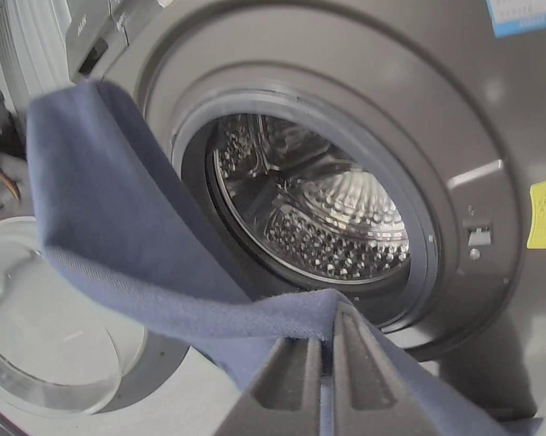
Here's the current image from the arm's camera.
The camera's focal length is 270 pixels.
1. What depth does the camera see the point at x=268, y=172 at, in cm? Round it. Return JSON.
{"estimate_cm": 65}
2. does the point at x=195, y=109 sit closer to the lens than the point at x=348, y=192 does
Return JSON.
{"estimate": true}
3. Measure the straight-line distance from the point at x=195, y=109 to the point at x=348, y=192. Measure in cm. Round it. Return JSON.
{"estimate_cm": 40}
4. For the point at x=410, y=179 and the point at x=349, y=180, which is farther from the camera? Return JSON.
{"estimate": "point at x=349, y=180"}
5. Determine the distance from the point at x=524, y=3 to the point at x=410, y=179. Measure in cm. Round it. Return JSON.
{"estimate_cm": 13}
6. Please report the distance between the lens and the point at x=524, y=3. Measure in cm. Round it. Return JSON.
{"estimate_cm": 7}
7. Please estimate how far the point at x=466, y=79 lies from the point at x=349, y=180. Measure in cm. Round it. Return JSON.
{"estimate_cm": 45}
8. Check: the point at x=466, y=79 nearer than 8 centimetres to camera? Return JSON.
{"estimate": false}
